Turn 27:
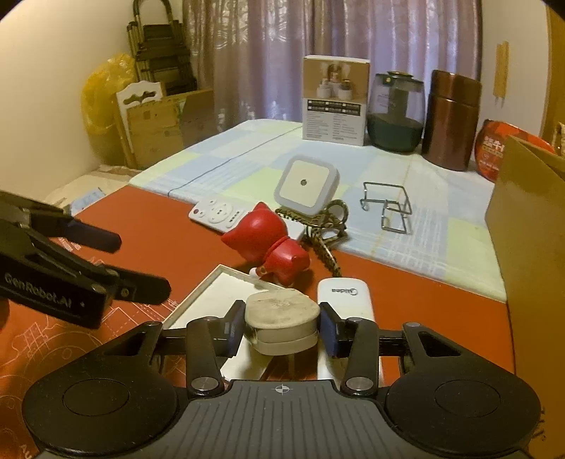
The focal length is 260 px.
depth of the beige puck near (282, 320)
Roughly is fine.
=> about 118 mm
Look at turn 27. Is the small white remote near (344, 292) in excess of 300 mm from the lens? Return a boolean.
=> false
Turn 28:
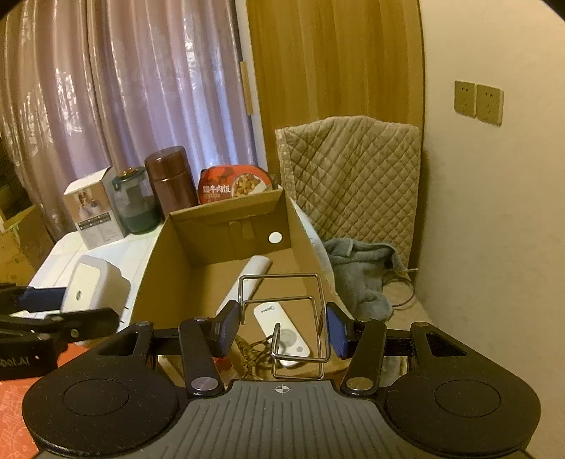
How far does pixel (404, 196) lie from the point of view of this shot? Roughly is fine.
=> about 715 mm
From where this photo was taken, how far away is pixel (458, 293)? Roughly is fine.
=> about 673 mm
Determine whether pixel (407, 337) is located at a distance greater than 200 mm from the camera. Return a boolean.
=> false
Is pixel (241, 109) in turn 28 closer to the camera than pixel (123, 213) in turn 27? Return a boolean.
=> false
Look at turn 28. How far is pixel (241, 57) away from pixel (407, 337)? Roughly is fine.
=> about 1463 mm
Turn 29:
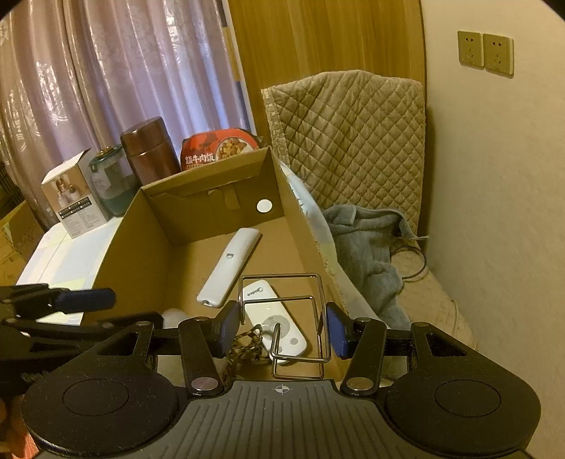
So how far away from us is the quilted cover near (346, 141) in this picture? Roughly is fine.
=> about 592 mm
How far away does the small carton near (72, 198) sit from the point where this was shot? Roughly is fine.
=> about 498 mm
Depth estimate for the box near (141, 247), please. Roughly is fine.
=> about 329 mm
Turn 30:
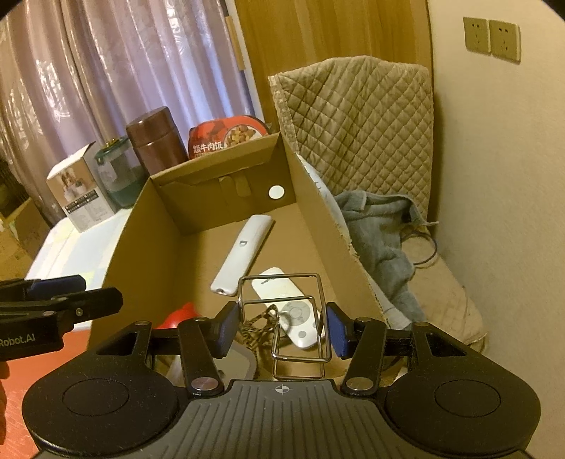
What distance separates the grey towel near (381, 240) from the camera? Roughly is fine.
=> about 674 mm
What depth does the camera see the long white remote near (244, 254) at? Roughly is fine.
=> about 361 mm
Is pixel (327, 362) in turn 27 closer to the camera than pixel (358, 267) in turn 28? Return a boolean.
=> true
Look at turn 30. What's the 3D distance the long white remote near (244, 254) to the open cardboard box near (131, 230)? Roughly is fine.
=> about 155 mm
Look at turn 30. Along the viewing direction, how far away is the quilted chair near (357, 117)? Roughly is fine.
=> about 556 mm
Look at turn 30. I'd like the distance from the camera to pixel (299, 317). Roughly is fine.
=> about 272 mm
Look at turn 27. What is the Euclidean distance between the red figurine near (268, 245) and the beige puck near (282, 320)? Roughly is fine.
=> about 96 mm
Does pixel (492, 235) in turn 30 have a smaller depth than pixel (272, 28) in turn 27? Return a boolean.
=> true
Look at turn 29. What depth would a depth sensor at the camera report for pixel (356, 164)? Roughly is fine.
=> about 627 mm
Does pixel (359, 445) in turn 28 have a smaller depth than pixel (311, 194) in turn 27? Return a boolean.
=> true
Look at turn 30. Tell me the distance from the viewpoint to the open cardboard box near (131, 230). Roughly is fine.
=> about 277 mm
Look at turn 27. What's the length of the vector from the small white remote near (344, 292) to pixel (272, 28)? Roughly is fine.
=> about 1604 mm
